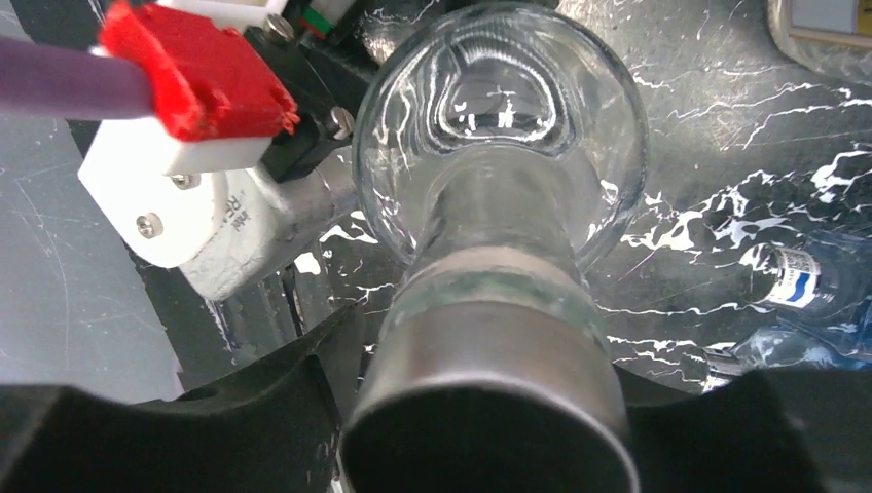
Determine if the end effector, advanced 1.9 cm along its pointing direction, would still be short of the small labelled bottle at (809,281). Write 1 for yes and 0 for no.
1
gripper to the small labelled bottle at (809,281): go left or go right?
Right, as far as I can tell.
